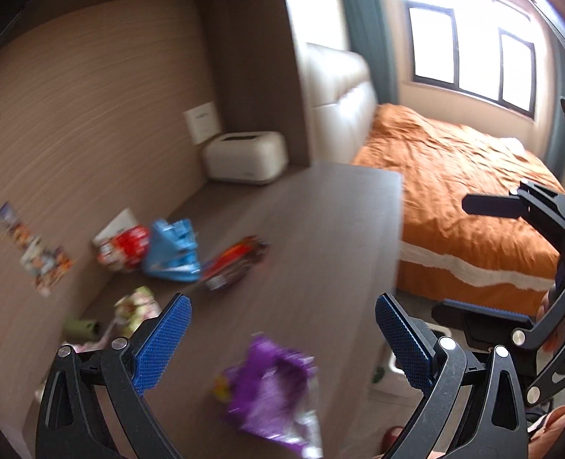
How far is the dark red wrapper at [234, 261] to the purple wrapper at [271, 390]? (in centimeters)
The distance separating the dark red wrapper at [234, 261] and the purple wrapper at [271, 390] is roughly 15.9 centimeters.
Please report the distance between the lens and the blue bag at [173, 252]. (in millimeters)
The range from the camera to the blue bag at [173, 252] is 284 millimeters.
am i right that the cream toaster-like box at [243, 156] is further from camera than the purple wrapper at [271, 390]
yes
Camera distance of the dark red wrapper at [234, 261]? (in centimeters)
Seen from the camera, the dark red wrapper at [234, 261] lies at a depth of 26.9 centimeters.
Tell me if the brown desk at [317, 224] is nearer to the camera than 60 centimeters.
yes
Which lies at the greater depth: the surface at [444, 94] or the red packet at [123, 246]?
Looking at the surface at [444, 94] and the red packet at [123, 246], the one further back is the surface at [444, 94].
